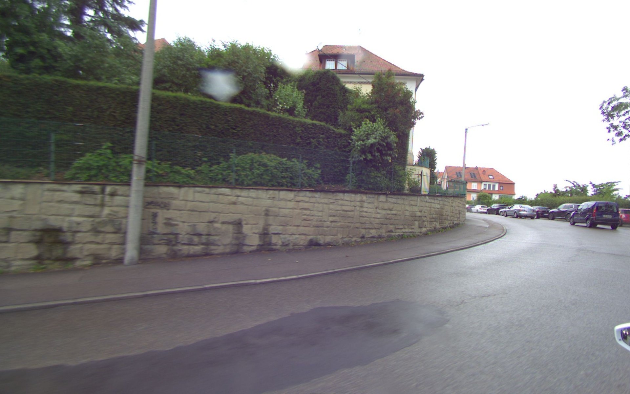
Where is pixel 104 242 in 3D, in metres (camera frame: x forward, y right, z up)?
(7.40, -4.88, -0.94)

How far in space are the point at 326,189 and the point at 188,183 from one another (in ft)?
14.4

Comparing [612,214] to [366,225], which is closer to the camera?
[366,225]

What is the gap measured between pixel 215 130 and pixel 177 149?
124 centimetres

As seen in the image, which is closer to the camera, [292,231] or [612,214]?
[292,231]

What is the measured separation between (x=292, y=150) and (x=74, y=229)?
6198 millimetres

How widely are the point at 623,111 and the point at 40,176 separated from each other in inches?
1631

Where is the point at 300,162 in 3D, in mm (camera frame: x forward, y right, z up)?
(10563, -565, 1169)

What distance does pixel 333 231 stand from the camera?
36.0 feet

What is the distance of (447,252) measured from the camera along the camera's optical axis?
10309mm

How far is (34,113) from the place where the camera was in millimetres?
7351

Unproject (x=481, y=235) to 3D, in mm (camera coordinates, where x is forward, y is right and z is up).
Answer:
(14674, 7437, -1592)

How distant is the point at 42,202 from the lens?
694cm

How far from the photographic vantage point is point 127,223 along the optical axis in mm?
7380

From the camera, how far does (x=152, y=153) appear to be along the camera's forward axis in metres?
8.48

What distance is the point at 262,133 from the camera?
1010 centimetres

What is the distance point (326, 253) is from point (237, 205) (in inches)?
112

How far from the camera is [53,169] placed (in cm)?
730

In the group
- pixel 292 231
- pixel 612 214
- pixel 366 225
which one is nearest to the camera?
pixel 292 231

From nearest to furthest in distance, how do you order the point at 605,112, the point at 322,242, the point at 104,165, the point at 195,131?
the point at 104,165 → the point at 195,131 → the point at 322,242 → the point at 605,112

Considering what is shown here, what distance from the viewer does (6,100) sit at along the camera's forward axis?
23.3 ft

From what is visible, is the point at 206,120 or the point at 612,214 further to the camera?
the point at 612,214

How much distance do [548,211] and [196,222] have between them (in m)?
38.9
